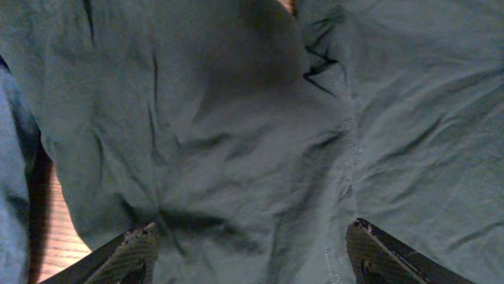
From the fingertips, how far forward (along the gripper axis) is the cloth at pixel (18,127)?
Options: 16.8 cm | 6.7 cm | 10.6 cm | 4.2 cm
=> 10.6 cm
am I lined up on the garment at pixel (247,126) to within 3.8 cm
Options: Yes | No
=> Yes
how far do I still have to push forward to be even with the garment at pixel (247,126)
Options: 111.3 cm | 16.6 cm | 31.3 cm | 59.1 cm
=> 16.6 cm
